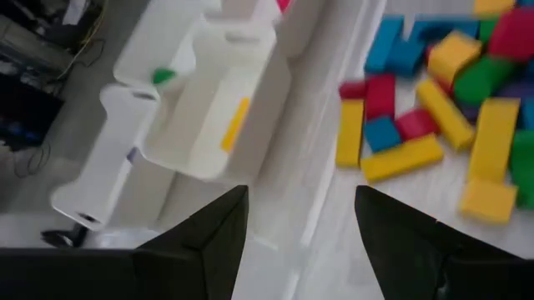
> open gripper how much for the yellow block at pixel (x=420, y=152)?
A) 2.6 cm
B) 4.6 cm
A
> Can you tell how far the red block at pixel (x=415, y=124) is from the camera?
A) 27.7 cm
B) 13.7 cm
A
